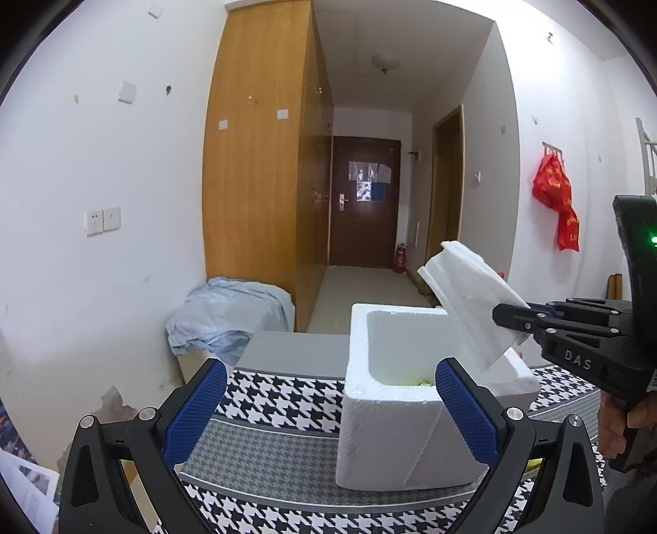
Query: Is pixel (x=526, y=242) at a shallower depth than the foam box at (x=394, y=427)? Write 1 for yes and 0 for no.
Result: 0
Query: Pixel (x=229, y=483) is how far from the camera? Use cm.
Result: Close to 21.1cm.
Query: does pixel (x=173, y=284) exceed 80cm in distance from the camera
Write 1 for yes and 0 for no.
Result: 1
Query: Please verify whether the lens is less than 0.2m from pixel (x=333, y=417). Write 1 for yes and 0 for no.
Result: 0
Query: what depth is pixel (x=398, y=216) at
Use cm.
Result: 370.2cm, roughly.
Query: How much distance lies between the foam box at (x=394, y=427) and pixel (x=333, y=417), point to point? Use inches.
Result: About 7.5in.
